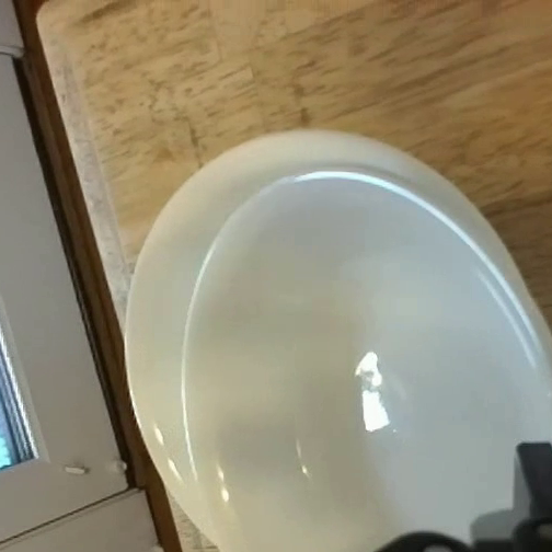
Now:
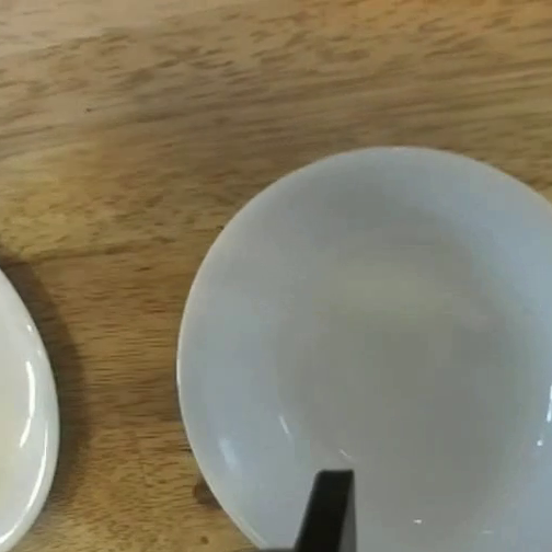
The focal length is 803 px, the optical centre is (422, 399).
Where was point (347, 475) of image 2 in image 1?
on the gripper
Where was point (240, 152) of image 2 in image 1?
out of view
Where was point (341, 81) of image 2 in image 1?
out of view
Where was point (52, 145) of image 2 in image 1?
[505, 71]
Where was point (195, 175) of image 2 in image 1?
out of view
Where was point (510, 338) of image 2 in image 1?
out of view
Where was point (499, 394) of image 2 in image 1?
out of view
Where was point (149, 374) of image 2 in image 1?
out of view
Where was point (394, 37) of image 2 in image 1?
out of view
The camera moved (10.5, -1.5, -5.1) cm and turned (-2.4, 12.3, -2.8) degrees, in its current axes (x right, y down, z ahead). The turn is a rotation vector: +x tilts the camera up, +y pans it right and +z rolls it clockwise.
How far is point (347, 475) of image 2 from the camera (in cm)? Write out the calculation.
In image 1: it moves with the camera, so can't triangulate
Estimated depth: about 15.2 cm
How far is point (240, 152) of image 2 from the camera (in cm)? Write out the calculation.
In image 1: out of view, so can't triangulate
Estimated depth: about 25.8 cm
